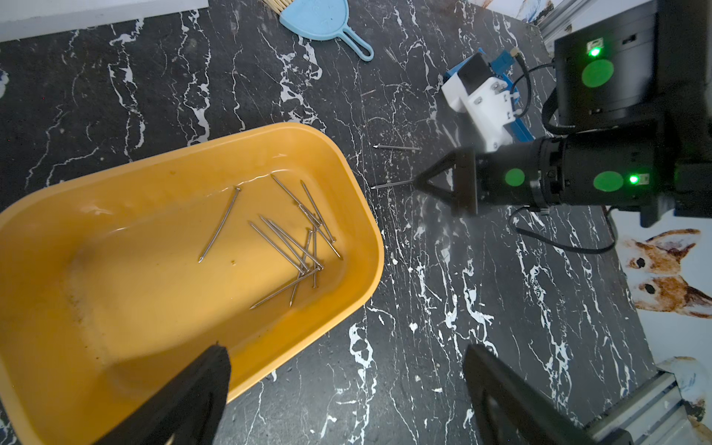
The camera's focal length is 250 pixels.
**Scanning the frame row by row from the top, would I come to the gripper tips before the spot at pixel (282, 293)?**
no

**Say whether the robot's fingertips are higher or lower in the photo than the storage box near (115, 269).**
lower

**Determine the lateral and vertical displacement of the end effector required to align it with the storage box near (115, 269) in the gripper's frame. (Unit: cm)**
left 19.0 cm and down 3.9 cm

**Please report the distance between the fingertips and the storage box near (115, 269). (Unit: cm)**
roughly 21.8 cm

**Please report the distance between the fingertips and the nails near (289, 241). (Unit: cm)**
roughly 17.6 cm

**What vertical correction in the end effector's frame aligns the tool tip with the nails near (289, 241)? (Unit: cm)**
down 4.9 cm

